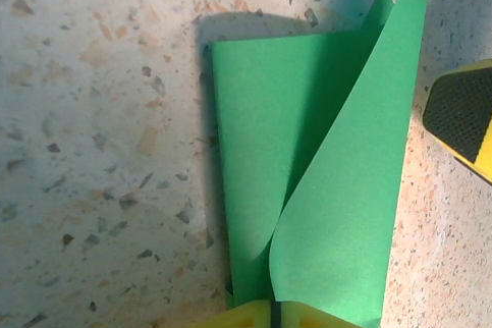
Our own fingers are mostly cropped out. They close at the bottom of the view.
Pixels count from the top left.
Q: how much sideways and how much vertical for the gripper to target the green paper @ (315, 108)
A: Just 0.8 centimeters right and 4.5 centimeters up.
Q: how far in front of the tool tip is the green paper @ (315, 108), along the approach
A: About 2.1 centimeters, forward only.
